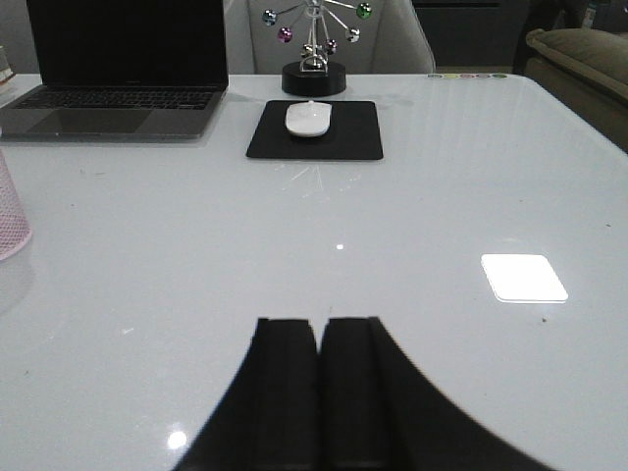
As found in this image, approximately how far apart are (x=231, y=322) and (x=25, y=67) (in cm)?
107.0

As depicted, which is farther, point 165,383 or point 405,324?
point 405,324

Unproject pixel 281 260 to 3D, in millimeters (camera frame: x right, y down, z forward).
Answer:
(-25, 30, 403)

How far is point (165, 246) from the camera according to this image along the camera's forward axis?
16.52 inches

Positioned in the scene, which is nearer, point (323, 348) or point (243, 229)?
point (323, 348)

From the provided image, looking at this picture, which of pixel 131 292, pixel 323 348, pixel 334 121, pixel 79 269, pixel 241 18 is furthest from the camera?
pixel 241 18

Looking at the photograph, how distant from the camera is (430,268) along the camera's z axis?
1.288 ft

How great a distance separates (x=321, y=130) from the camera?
0.598 m

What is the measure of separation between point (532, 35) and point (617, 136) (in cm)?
57.8

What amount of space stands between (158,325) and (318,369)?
27.0 cm

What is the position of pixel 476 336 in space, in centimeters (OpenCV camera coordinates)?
(11.2, 7.6, 33.0)

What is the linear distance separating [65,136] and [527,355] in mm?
572

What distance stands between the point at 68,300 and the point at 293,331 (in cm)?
31.2

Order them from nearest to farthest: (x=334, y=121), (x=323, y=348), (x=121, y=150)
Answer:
(x=323, y=348) → (x=121, y=150) → (x=334, y=121)

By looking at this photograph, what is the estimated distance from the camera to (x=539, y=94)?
0.757 metres

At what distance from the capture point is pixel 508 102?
72.7 centimetres

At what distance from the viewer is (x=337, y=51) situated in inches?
38.46

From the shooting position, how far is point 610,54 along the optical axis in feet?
4.059

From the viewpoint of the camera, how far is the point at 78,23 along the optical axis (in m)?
0.748

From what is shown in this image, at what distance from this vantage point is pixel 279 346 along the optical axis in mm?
101

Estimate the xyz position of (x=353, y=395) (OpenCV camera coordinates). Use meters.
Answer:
(0.008, 0.031, 0.088)

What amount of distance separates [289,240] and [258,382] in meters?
0.339

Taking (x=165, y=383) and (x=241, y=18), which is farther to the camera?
(x=241, y=18)
